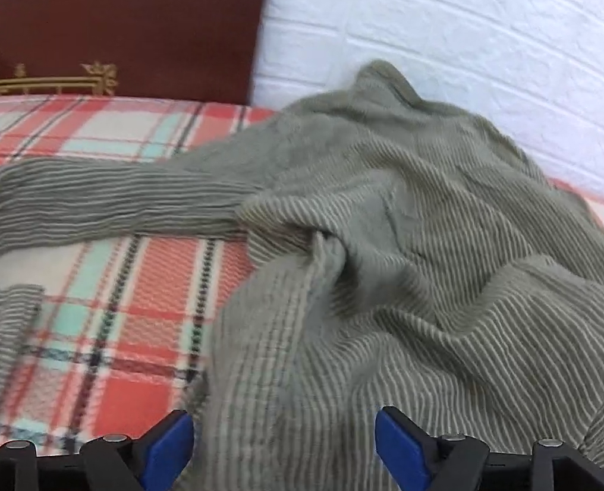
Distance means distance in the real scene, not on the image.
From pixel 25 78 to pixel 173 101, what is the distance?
21.7cm

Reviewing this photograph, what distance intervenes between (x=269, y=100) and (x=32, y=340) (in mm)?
419

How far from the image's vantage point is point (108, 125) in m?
0.430

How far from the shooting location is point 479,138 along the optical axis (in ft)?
1.535

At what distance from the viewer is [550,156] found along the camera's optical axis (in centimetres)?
58.2

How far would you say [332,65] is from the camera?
519 millimetres

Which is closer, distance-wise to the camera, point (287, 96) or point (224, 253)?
point (224, 253)

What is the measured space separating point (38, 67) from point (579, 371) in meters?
0.626

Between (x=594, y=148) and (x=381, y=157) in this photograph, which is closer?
(x=381, y=157)

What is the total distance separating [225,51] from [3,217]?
13.05 inches

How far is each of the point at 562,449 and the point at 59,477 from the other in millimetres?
112

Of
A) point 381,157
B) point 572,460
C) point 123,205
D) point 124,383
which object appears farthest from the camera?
point 381,157

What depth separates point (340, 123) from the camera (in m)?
0.456

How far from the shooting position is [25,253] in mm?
266

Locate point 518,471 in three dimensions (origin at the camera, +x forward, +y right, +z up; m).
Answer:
(0.081, 0.049, -0.048)

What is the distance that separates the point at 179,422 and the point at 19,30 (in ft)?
1.859

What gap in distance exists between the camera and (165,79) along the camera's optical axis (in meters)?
0.503

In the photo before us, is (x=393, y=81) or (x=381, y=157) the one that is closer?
(x=381, y=157)

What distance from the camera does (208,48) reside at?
19.10 inches

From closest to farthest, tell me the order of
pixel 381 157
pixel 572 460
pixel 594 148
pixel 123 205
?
pixel 572 460 < pixel 123 205 < pixel 381 157 < pixel 594 148

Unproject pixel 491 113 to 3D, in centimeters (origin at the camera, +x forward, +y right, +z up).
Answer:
(55.1, 25.5, 18.5)

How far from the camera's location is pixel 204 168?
1.162 ft

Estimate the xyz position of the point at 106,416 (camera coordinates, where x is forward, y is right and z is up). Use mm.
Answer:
(188, -94, -80)
